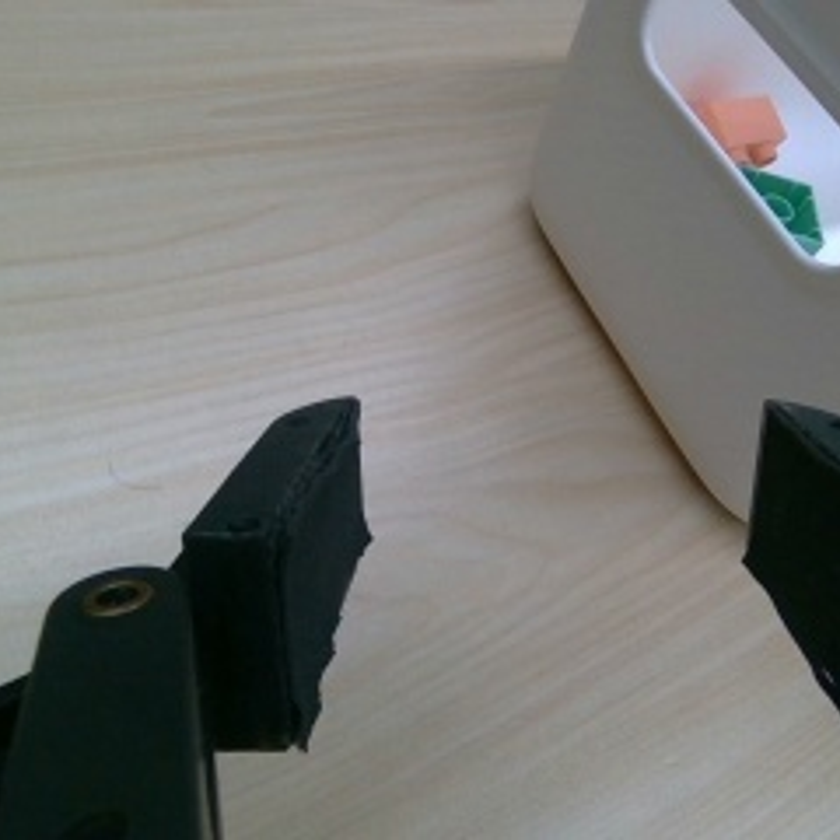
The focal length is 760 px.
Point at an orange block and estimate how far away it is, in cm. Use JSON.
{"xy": [740, 117], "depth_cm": 29.2}
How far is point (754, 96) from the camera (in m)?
0.303
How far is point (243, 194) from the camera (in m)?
0.249
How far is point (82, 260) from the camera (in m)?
0.220
